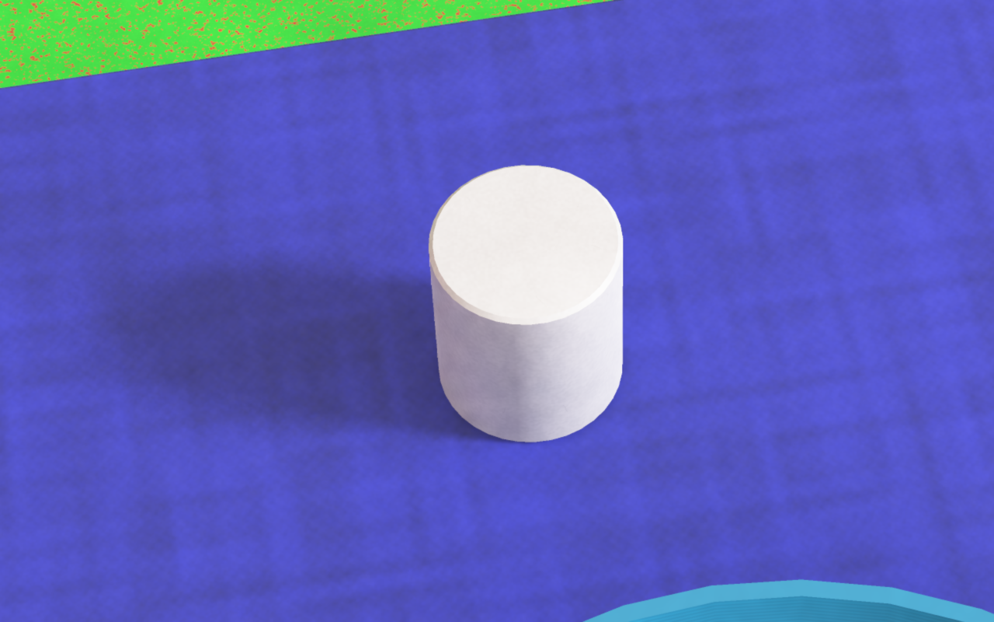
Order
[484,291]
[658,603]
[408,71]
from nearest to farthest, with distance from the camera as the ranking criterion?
[658,603] < [484,291] < [408,71]

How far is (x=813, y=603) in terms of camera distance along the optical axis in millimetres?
510

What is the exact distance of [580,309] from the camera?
54.6cm

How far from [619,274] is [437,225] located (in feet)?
0.108

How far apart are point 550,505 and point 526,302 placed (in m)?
0.044

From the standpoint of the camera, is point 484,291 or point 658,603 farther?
point 484,291

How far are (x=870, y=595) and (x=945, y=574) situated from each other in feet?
0.177

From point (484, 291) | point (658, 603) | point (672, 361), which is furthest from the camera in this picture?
point (672, 361)

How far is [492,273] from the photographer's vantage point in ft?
1.804

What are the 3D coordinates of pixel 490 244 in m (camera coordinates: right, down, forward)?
(-0.001, -0.012, 0.553)

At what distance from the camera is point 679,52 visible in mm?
627

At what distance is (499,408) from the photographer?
1.866ft

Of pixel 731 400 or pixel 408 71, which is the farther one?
pixel 408 71

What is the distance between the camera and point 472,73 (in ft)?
2.051

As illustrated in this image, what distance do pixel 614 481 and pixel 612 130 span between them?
0.260 ft

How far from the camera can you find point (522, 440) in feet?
1.891

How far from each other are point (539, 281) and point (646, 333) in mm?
47

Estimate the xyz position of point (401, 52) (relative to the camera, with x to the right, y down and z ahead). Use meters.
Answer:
(-0.019, -0.051, 0.629)

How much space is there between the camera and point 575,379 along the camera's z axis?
56.3cm

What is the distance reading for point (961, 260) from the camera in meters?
0.597

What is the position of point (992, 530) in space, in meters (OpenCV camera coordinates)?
(0.088, 0.039, 0.564)

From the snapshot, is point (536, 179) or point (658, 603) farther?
point (536, 179)
